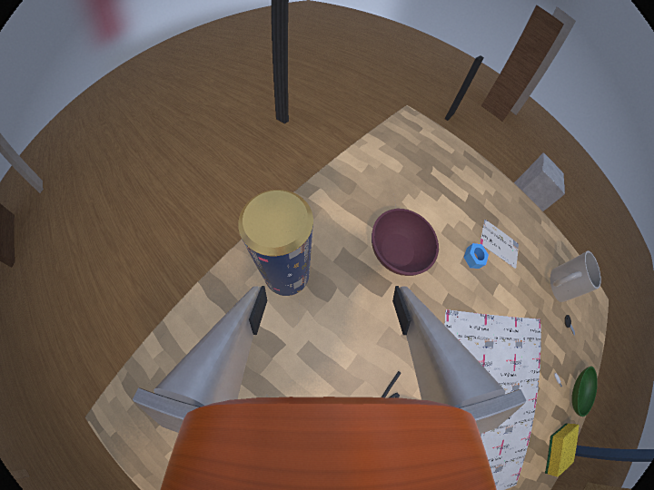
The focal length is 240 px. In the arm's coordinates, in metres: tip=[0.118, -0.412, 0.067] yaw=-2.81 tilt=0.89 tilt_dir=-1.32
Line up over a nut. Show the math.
Nut: at (479, 253)
Where the gripper would land if it went straight down: (315, 323)
Error right in the image ≈ 0.239 m
Error up in the image ≈ 0.089 m
Image right, in the arm's axes = (cos(yaw), sin(yaw)) = (cos(-2.81), sin(-2.81)) = (-0.946, -0.326)
Image up, in the arm's axes = (-sin(yaw), cos(yaw)) = (0.326, -0.946)
Move = error right · image right + error up · image up = 0.239 · (-0.946, -0.326) + 0.089 · (0.326, -0.946) = (-0.197, -0.162) m
New position = tip + move = (0.118, -0.412) + (-0.197, -0.162) = (-0.079, -0.574) m
Distance to move = √((-0.197)² + (-0.162)²) = 0.255 m
Lined up to begin with (within 0.02 m)? 0.255 ≥ 0.02, so no
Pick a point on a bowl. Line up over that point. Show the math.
Bowl: at (404, 242)
Where the gripper would land if it went straight down: (315, 323)
Error right in the image ≈ 0.115 m
Error up in the image ≈ 0.102 m
Image right, in the arm's axes = (cos(yaw), sin(yaw)) = (cos(-2.81), sin(-2.81)) = (-0.946, -0.326)
Image up, in the arm's axes = (-sin(yaw), cos(yaw)) = (0.326, -0.946)
Move = error right · image right + error up · image up = 0.115 · (-0.946, -0.326) + 0.102 · (0.326, -0.946) = (-0.076, -0.134) m
New position = tip + move = (0.118, -0.412) + (-0.076, -0.134) = (0.042, -0.546) m
Distance to move = √((-0.076)² + (-0.134)²) = 0.154 m
Lined up to begin with (within 0.02 m)? 0.154 ≥ 0.02, so no
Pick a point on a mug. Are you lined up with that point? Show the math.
Mug: at (581, 275)
Where the gripper would land if it went straight down: (315, 323)
Error right in the image ≈ 0.430 m
Error up in the image ≈ 0.026 m
Image right, in the arm's axes = (cos(yaw), sin(yaw)) = (cos(-2.81), sin(-2.81)) = (-0.946, -0.326)
Image up, in the arm's axes = (-sin(yaw), cos(yaw)) = (0.326, -0.946)
Move = error right · image right + error up · image up = 0.430 · (-0.946, -0.326) + 0.026 · (0.326, -0.946) = (-0.398, -0.165) m
New position = tip + move = (0.118, -0.412) + (-0.398, -0.165) = (-0.280, -0.577) m
Distance to move = √((-0.398)² + (-0.165)²) = 0.431 m
Lined up (within 0.02 m)? 0.431 ≥ 0.02, so no
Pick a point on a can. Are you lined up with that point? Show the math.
Can: at (279, 239)
Where the gripper would land if it went straight down: (315, 323)
Error right in the image ≈ -0.031 m
Error up in the image ≈ 0.039 m
Image right, in the arm's axes = (cos(yaw), sin(yaw)) = (cos(-2.81), sin(-2.81)) = (-0.946, -0.326)
Image up, in the arm's axes = (-sin(yaw), cos(yaw)) = (0.326, -0.946)
Move = error right · image right + error up · image up = -0.031 · (-0.946, -0.326) + 0.039 · (0.326, -0.946) = (0.042, -0.027) m
New position = tip + move = (0.118, -0.412) + (0.042, -0.027) = (0.160, -0.439) m
Distance to move = √(0.042² + (-0.027)²) = 0.050 m
Lined up (within 0.02 m)? 0.050 ≥ 0.02, so no
